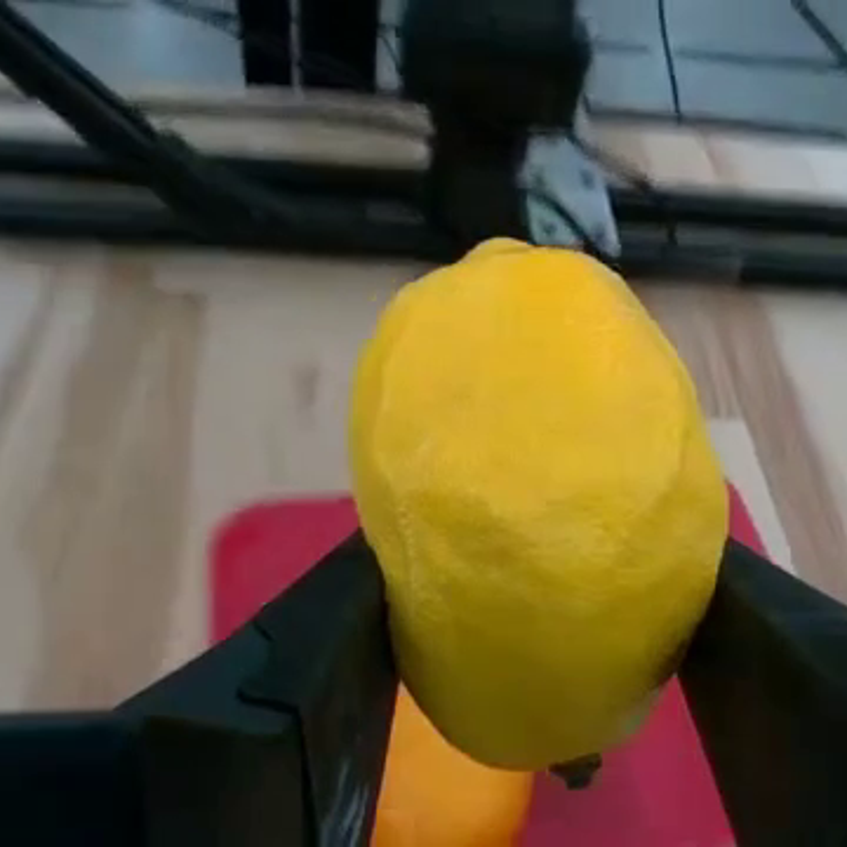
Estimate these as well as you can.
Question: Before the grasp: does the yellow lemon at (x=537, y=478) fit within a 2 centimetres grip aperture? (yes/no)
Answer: No

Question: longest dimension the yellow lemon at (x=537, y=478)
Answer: 6.0 centimetres

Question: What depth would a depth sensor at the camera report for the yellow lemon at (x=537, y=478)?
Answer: 7.8 centimetres

